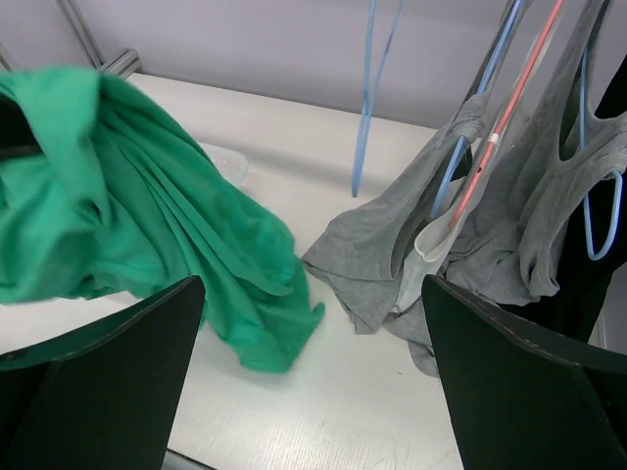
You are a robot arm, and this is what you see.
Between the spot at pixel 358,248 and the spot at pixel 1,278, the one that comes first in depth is the spot at pixel 1,278.
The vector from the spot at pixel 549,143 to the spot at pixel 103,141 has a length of 461 mm.
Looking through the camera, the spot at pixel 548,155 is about 452 mm away.
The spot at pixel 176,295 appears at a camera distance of 124 mm.
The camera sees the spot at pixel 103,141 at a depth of 230 mm.
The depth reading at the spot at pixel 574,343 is 83 mm.
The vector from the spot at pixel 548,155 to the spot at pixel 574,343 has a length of 447 mm.
